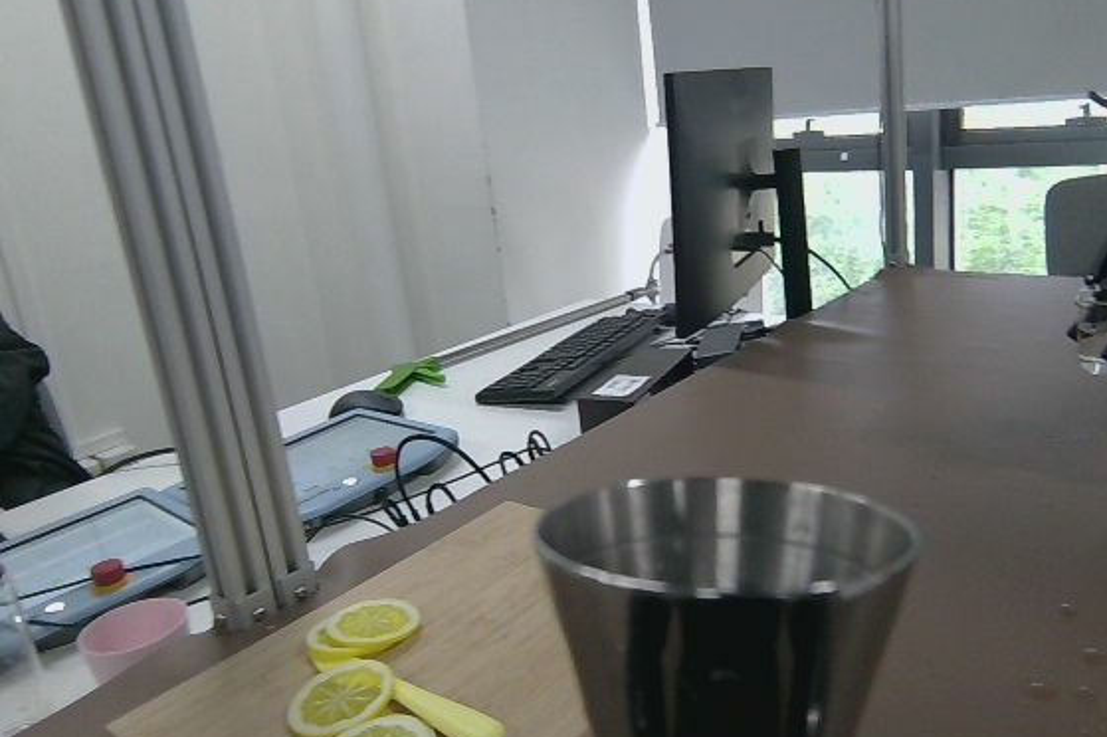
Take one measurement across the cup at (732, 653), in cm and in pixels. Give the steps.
Real span ≈ 3.7 cm
Edges: (571, 653), (880, 653)
Apparent span = 880 − 571 = 309 px
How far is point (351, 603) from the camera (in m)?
0.621
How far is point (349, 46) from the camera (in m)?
2.688
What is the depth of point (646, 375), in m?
1.233
